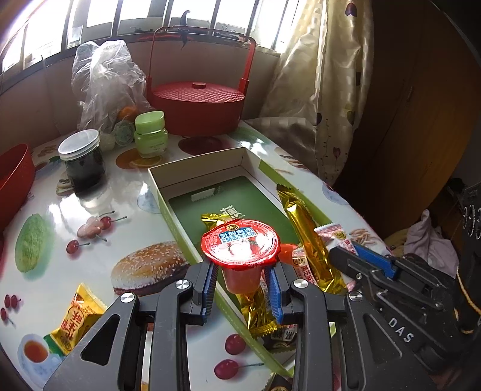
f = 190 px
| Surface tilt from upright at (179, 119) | 0° |
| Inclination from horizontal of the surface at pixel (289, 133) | 60° |
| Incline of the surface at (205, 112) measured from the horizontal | 90° |
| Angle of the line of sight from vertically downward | 47° |
